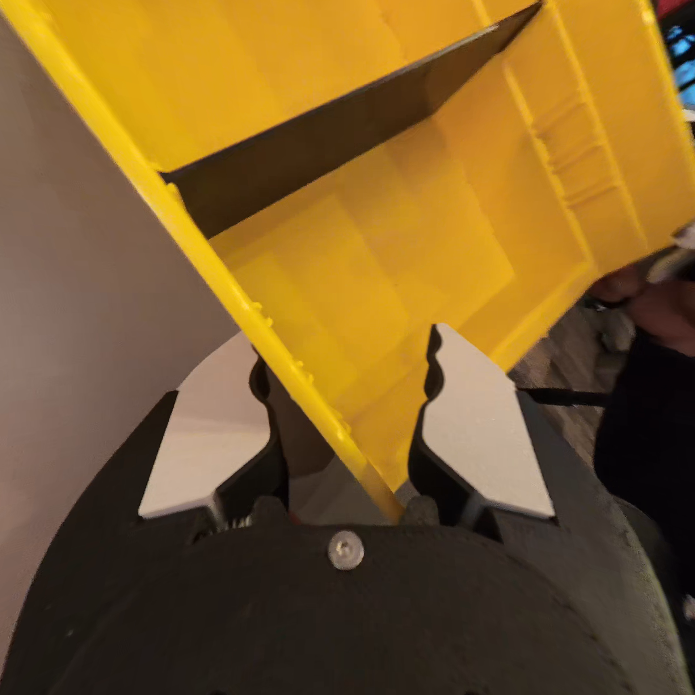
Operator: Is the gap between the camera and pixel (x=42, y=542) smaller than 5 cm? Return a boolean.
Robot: False
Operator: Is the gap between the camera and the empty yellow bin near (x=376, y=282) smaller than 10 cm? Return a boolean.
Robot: False
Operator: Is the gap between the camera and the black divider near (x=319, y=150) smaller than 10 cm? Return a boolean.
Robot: False
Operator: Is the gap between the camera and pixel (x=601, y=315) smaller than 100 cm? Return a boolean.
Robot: False
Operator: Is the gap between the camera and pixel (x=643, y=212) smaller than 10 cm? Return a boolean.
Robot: False
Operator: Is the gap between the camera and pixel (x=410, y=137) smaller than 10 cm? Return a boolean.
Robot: False
